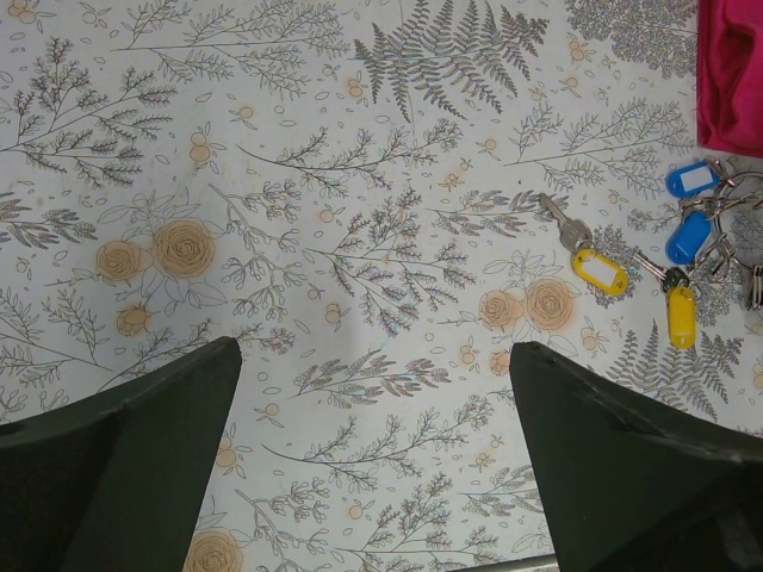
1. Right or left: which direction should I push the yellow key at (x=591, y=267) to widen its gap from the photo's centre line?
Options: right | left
right
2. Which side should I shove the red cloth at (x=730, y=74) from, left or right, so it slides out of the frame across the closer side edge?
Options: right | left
left
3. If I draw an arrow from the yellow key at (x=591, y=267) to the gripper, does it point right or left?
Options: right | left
left
